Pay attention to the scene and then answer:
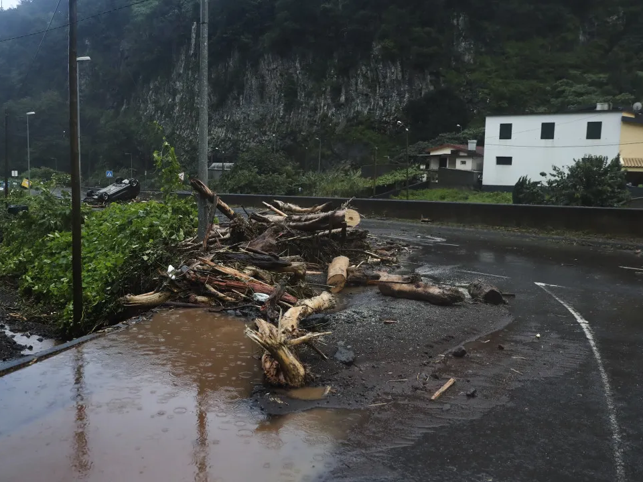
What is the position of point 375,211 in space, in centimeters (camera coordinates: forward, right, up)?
(3122, 275, 149)

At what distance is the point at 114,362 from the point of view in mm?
6474

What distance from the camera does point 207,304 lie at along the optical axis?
9343 mm

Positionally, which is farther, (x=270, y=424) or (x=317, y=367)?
(x=317, y=367)

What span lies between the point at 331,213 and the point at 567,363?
660cm

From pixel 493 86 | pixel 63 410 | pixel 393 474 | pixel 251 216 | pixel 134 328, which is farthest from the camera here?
pixel 493 86

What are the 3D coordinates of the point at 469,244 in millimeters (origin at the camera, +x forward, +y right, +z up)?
(19604, 4693, -118)

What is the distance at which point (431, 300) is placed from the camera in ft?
31.9

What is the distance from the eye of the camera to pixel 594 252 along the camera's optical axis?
703 inches

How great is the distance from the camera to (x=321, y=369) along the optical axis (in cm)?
634

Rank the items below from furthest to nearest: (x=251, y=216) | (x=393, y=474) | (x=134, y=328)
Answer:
(x=251, y=216) → (x=134, y=328) → (x=393, y=474)

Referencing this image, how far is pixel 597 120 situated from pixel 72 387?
5313 cm

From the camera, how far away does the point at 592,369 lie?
6783 millimetres

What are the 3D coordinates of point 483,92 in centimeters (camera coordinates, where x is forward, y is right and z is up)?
(7579, 1984, 1836)

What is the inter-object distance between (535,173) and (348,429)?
54.2 metres

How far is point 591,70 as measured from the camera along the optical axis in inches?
3058

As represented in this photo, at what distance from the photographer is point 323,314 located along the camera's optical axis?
8.68 meters

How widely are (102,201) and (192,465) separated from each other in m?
29.7

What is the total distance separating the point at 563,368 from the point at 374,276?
4.78 m

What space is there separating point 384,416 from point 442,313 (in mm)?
4023

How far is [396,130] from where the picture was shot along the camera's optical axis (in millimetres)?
77134

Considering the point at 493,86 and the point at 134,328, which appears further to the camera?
the point at 493,86

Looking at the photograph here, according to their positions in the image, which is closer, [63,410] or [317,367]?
[63,410]
